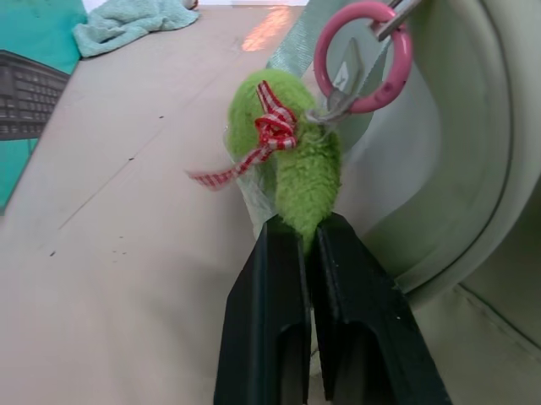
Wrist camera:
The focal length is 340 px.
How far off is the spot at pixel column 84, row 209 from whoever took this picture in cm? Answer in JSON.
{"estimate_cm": 24.3}
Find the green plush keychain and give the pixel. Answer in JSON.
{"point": [295, 160]}
